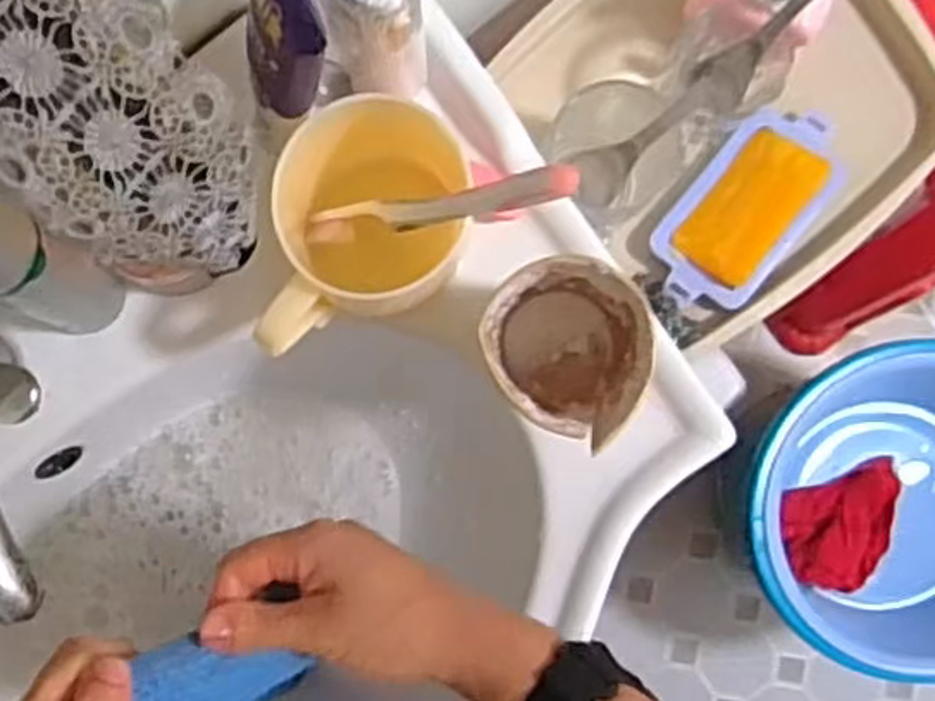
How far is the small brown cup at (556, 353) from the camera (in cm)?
46.6
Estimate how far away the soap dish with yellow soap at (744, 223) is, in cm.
68.9
